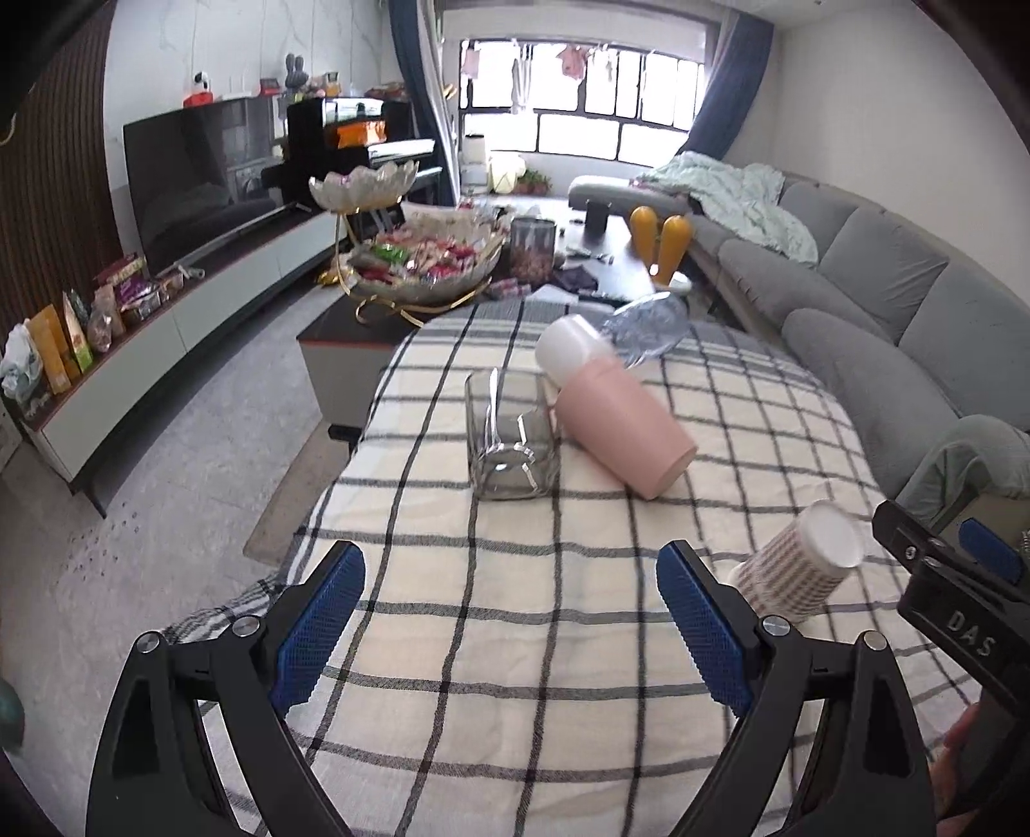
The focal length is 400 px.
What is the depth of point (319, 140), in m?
1.601
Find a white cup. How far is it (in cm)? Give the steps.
Position in the image: (570, 341)
Edges: (539, 366), (596, 330)
Size in the image = √((596 − 539)² + (366 − 330)²) = 67 px
True size ≈ 6.6 cm
Distance from the camera = focal length × true size ÷ size in the image = 400 × 6.6 ÷ 67 = 39.4 cm
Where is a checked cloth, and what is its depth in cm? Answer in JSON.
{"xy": [509, 681], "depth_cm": 19.8}
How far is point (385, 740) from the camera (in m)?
0.163
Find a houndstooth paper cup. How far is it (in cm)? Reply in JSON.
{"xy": [788, 579], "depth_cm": 17.9}
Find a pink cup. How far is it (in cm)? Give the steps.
Position in the image: (602, 408)
Edges: (594, 456), (655, 397)
Size in the image = √((655 − 594)² + (456 − 397)²) = 85 px
True size ≈ 6.6 cm
Distance from the camera = focal length × true size ÷ size in the image = 400 × 6.6 ÷ 85 = 31.1 cm
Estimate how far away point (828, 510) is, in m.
0.181
